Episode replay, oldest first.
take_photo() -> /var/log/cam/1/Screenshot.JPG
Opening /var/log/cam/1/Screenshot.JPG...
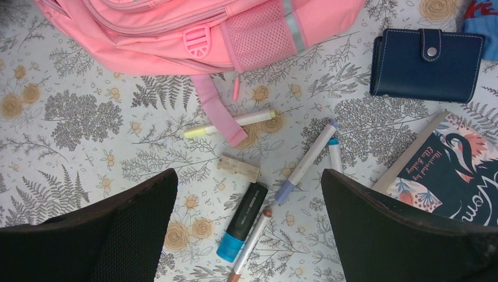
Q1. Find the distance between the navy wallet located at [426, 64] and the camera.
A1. Maybe 0.285 m.

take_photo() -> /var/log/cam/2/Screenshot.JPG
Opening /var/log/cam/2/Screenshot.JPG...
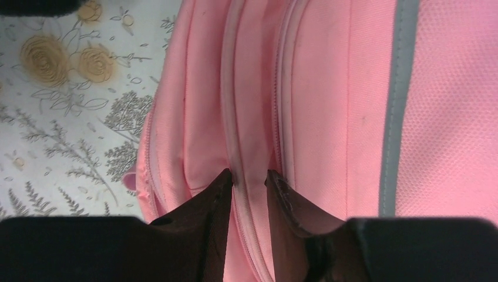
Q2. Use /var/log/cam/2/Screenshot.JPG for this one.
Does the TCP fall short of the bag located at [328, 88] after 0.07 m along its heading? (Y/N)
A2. N

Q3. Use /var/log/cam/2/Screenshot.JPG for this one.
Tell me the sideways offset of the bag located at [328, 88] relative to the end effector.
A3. Around 0.045 m to the right.

